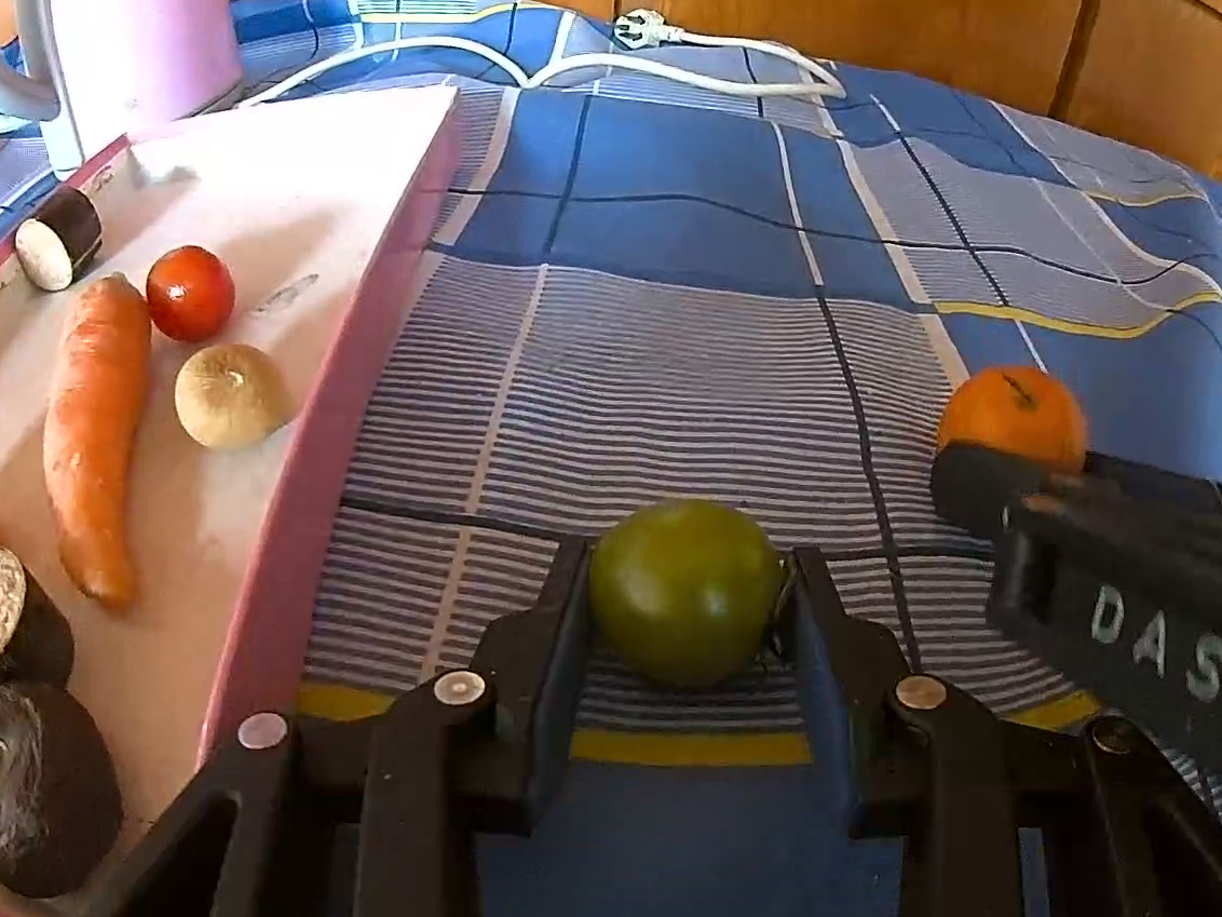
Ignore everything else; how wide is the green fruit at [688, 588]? The green fruit at [688, 588] is roughly 32 mm across.
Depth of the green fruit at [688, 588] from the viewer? The estimated depth of the green fruit at [688, 588] from the camera is 101 mm.
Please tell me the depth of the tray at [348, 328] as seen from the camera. Measured from the camera, the tray at [348, 328] is 131 mm away.
